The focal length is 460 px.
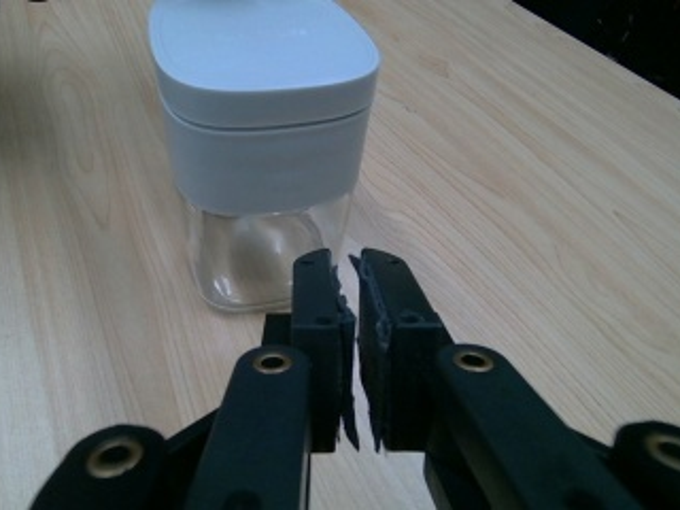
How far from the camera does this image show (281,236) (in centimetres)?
21.7

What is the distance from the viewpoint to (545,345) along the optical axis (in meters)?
0.235

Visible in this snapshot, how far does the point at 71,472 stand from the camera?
52 millimetres

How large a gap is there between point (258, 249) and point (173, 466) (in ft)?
0.528

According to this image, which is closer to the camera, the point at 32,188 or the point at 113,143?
the point at 32,188

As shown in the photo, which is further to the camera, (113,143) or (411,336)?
(113,143)

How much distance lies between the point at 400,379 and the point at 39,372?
178mm

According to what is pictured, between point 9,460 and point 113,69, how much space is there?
28.1cm

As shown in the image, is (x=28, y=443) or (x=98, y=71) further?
(x=98, y=71)

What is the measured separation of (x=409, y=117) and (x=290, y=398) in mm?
317

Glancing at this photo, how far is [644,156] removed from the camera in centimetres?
36.0

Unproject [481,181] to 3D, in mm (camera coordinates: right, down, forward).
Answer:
(93, -49, 312)

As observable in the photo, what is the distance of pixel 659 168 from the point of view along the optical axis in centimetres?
35.1

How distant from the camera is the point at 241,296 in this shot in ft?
0.715

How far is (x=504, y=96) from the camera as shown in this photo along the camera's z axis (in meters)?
0.389

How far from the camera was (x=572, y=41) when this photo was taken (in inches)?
18.77

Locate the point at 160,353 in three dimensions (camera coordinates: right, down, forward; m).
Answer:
(-0.080, 0.044, 0.200)

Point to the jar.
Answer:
(264, 139)
